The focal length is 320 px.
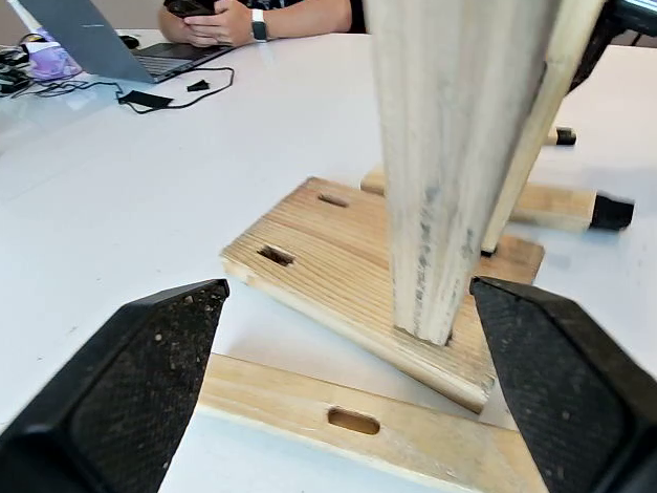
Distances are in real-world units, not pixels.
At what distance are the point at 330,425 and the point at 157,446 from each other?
0.10 metres

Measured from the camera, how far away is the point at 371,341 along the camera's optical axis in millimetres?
182

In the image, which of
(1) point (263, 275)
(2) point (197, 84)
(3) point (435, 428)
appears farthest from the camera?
(2) point (197, 84)

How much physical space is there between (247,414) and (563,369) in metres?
0.14

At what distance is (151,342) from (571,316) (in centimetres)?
8.5

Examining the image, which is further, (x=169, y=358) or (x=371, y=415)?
(x=371, y=415)

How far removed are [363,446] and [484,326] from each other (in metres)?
0.09

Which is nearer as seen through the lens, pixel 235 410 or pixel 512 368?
pixel 512 368

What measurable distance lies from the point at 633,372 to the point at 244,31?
36.09 inches

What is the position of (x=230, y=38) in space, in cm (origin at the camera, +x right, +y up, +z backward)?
(-22.3, 47.1, -76.0)

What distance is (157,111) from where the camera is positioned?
1.847ft

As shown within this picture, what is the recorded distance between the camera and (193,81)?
66.8 centimetres

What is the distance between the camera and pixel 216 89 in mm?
616

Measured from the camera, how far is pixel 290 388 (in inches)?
6.36

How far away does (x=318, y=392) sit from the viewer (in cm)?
15.8

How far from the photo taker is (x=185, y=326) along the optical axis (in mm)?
77

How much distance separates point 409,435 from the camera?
138mm

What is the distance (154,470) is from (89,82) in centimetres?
97.7

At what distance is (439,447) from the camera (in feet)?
0.43

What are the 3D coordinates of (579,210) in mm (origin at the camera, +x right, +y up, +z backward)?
(196, 28, -244)

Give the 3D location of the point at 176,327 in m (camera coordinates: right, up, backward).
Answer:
(-0.035, -0.019, -0.073)

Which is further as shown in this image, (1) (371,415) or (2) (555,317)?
(1) (371,415)

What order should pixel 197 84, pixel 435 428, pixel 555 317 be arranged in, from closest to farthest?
1. pixel 555 317
2. pixel 435 428
3. pixel 197 84
